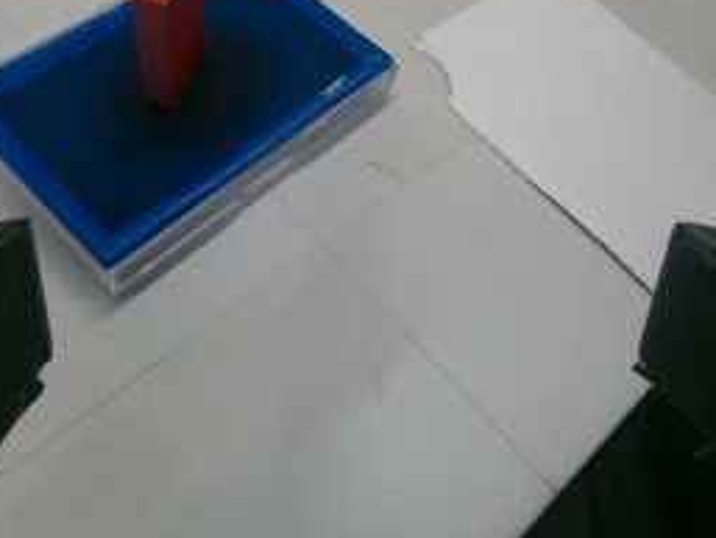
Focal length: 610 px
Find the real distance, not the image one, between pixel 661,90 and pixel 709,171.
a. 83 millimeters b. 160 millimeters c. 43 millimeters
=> c
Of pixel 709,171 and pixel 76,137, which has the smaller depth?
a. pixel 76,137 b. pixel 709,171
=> a
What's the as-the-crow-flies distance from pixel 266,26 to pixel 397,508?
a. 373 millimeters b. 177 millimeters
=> b
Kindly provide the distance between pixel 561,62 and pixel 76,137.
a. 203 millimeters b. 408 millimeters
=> a
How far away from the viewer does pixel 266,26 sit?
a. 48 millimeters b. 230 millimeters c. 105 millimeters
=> b
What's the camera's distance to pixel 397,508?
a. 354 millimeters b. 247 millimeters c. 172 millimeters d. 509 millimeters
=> c
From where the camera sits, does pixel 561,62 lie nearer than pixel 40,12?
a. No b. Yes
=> a
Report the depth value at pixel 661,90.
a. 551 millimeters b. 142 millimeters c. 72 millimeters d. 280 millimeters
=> d
